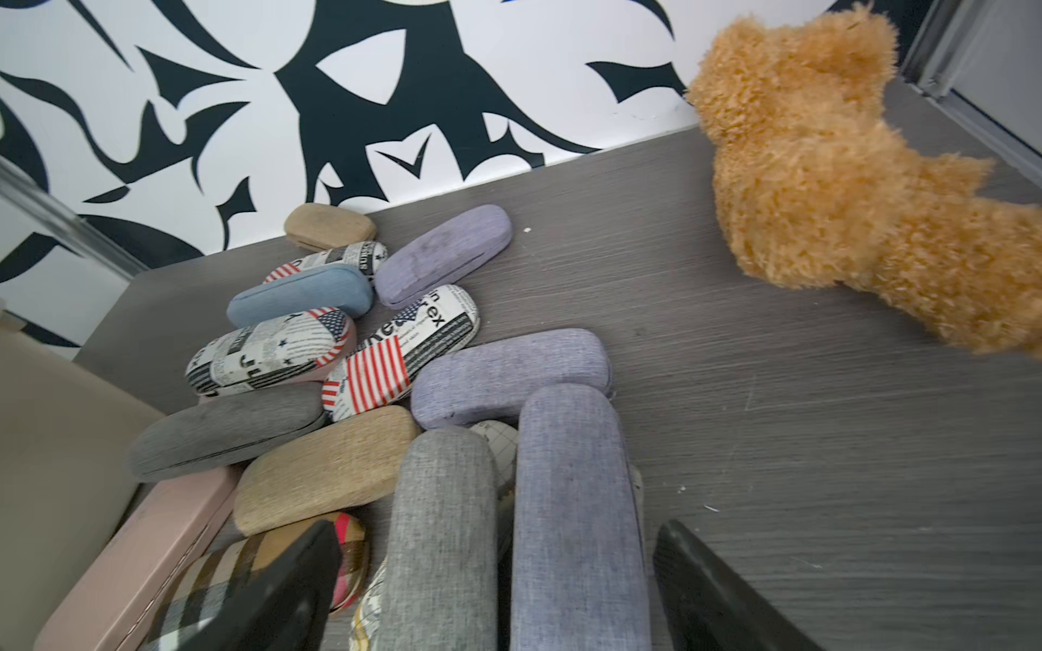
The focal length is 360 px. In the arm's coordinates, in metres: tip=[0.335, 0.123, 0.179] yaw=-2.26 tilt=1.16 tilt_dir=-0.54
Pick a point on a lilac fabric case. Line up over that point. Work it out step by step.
Lilac fabric case: pixel (576, 508)
Spot straight below the gripper: (572, 582)
Error right in the picture ≈ 0.005 m
Error up in the picture ≈ 0.029 m
Picture right, in the arm's axes = (cos(yaw), sin(yaw)) = (cos(-2.26), sin(-2.26)) = (-0.636, -0.772)
Picture up, in the arm's axes = (-sin(yaw), cos(yaw)) = (0.772, -0.636)
Move = error right * picture right + error up * picture up = 0.005 * (-0.636, -0.772) + 0.029 * (0.772, -0.636) = (0.019, -0.022) m
Target = tip + move = (0.335, 0.123) + (0.019, -0.022) = (0.354, 0.101) m
Length of the move = sqrt(0.019^2 + (-0.022)^2) = 0.029 m
Lined up already (within 0.02 m)? 0.029 >= 0.02, so no
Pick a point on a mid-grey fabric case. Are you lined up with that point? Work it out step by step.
Mid-grey fabric case: pixel (443, 536)
Spot straight below the gripper: (572, 582)
Error right in the picture ≈ -0.064 m
Error up in the picture ≈ 0.020 m
Picture right, in the arm's axes = (cos(yaw), sin(yaw)) = (cos(-2.26), sin(-2.26)) = (-0.636, -0.772)
Picture up, in the arm's axes = (-sin(yaw), cos(yaw)) = (0.772, -0.636)
Move = error right * picture right + error up * picture up = -0.064 * (-0.636, -0.772) + 0.020 * (0.772, -0.636) = (0.056, 0.037) m
Target = tip + move = (0.335, 0.123) + (0.056, 0.037) = (0.391, 0.160) m
Length of the move = sqrt(0.056^2 + 0.037^2) = 0.067 m
Lined up (within 0.02 m)? 0.067 >= 0.02, so no
